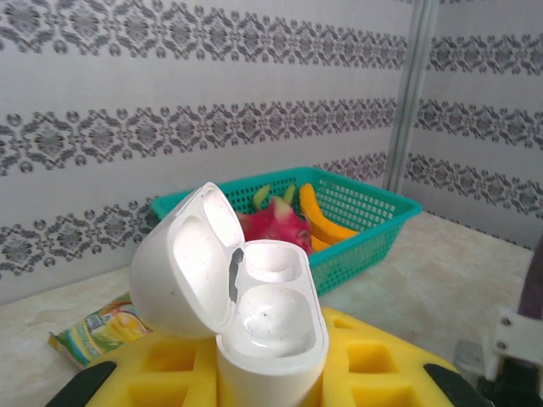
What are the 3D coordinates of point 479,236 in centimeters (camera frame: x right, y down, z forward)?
(42.6, 6.1, 65.8)

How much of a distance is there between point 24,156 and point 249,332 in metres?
0.442

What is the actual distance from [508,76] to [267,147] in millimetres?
502

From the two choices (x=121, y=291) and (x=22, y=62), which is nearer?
(x=22, y=62)

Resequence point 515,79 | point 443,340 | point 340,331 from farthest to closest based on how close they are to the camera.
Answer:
point 515,79, point 443,340, point 340,331

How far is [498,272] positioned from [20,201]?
70.7 cm

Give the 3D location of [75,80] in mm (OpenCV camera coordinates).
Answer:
(-231, -153, 400)

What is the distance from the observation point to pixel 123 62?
0.426 metres

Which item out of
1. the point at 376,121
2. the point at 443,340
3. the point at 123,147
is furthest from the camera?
the point at 376,121

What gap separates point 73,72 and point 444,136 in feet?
2.472

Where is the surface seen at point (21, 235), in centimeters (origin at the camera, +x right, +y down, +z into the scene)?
(-30.9, 3.7, 41.8)

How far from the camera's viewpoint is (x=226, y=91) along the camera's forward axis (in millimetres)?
530

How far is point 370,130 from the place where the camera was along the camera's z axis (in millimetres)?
792

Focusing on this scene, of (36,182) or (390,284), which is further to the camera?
(390,284)

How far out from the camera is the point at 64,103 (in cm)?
40.1

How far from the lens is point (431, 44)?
2.476ft

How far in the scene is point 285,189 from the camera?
2.130 ft

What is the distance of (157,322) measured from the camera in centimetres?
5.8

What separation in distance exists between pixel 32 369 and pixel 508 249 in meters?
0.754

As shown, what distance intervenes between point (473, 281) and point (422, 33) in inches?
21.94

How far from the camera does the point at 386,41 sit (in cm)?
72.2

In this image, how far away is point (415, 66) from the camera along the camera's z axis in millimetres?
775

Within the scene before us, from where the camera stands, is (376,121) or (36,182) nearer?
(36,182)
